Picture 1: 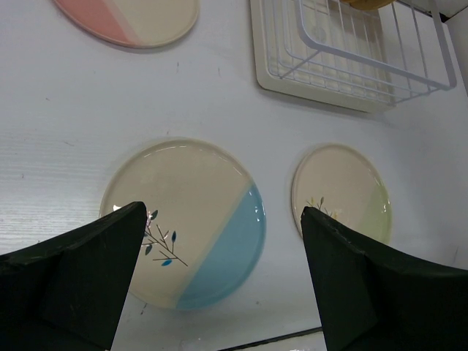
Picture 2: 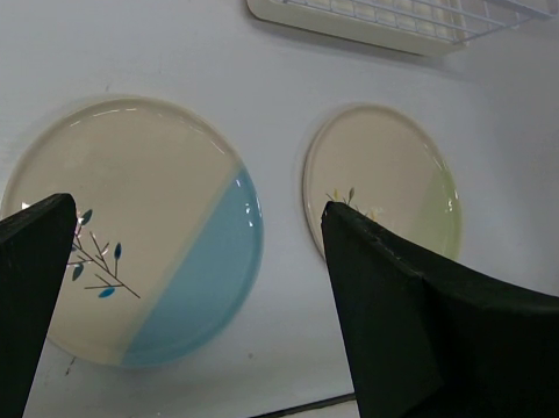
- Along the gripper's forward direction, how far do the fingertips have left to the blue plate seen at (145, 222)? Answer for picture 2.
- approx. 10.6 cm
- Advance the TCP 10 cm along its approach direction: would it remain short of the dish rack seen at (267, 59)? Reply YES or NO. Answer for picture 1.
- YES
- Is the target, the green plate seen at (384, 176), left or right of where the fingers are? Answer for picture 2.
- right
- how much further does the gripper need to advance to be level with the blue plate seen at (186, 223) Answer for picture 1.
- approx. 9.8 cm
